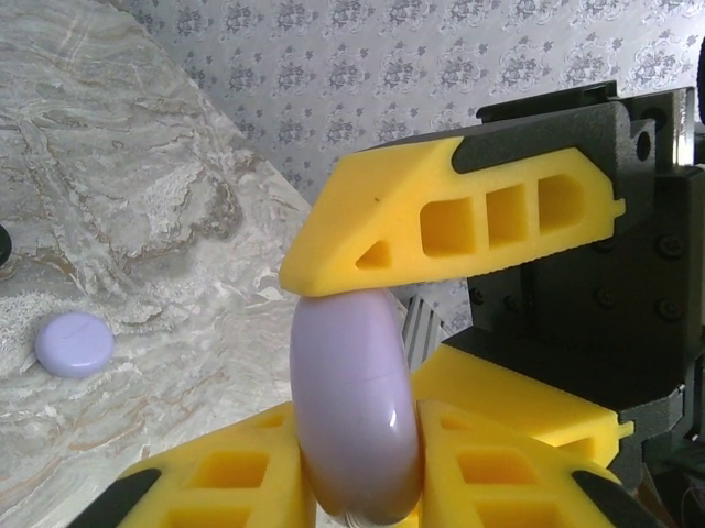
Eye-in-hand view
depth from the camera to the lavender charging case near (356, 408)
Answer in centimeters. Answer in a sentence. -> The lavender charging case near (356, 408) lies at roughly 6.6 centimeters from the camera.
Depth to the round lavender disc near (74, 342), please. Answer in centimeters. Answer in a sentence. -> The round lavender disc near (74, 342) lies at roughly 30.5 centimeters from the camera.
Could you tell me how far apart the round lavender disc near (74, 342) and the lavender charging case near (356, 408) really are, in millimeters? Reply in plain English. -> Straight-line distance, the round lavender disc near (74, 342) to the lavender charging case near (356, 408): 314 millimeters.
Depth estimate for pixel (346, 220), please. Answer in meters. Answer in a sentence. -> The distance between the lens and pixel (346, 220) is 0.080 meters.
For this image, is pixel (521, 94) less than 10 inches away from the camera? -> No.
